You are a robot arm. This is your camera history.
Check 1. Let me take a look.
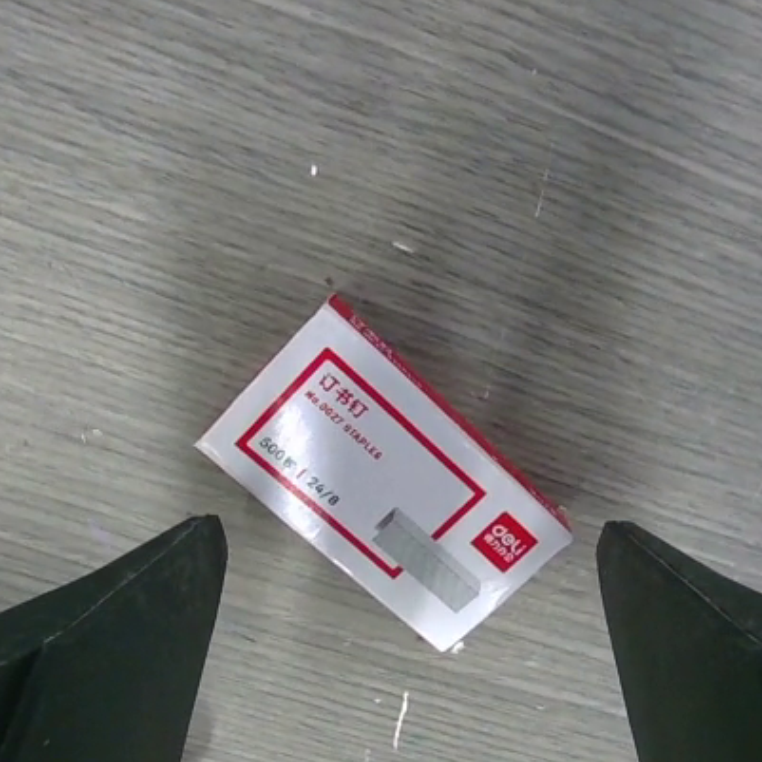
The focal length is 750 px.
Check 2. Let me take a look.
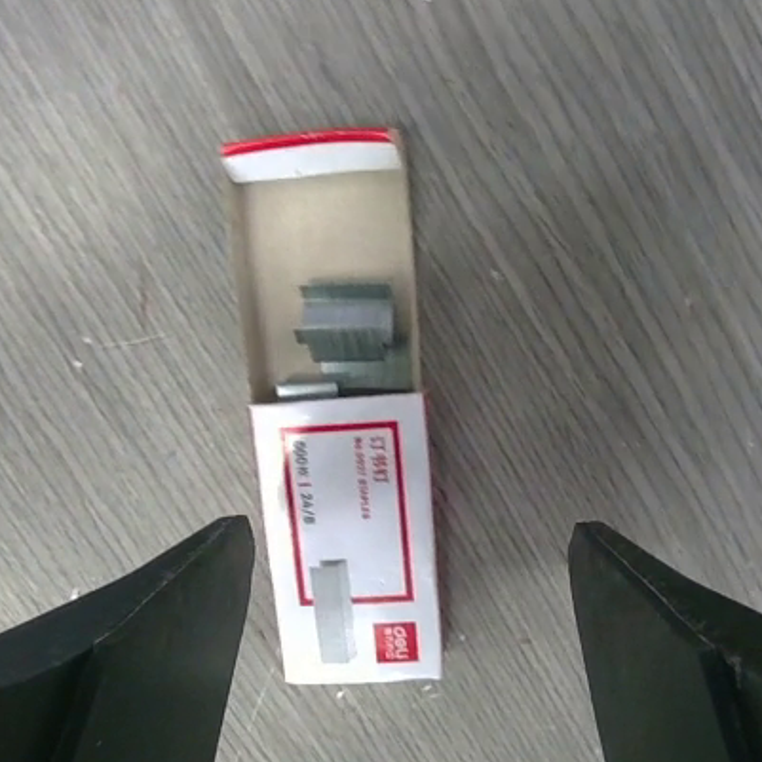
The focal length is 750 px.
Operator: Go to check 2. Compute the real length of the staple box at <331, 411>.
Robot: 124 millimeters
